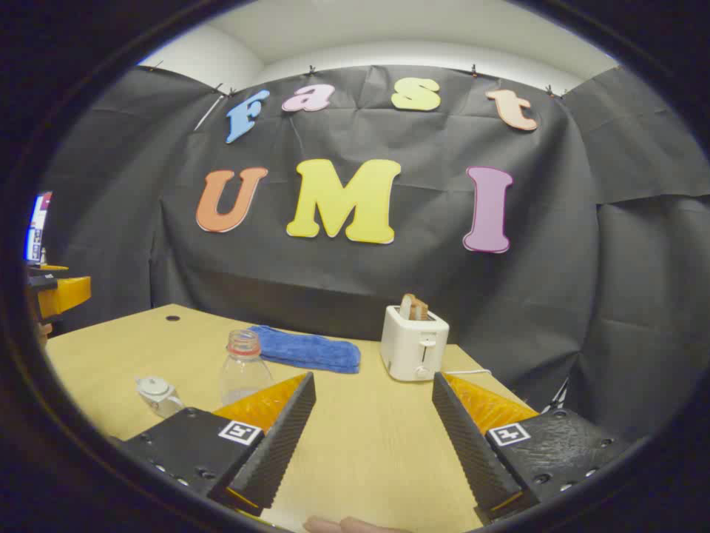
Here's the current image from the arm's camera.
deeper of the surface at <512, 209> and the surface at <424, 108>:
The surface at <424, 108>.
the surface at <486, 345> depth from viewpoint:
0.638 m.
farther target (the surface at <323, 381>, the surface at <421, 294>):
The surface at <421, 294>.
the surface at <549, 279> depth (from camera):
0.554 m.
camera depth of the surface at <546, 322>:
0.557 m.
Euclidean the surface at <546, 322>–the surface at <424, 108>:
0.964 m.
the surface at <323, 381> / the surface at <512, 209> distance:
0.741 m.
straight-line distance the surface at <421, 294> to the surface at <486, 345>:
0.291 m.
